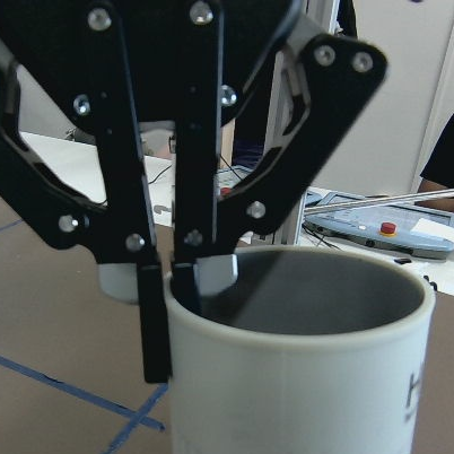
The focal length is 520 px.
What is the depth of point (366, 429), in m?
0.14
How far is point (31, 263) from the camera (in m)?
0.72
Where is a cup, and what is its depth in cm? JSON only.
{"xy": [298, 364], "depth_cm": 12.7}
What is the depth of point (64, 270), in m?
0.70
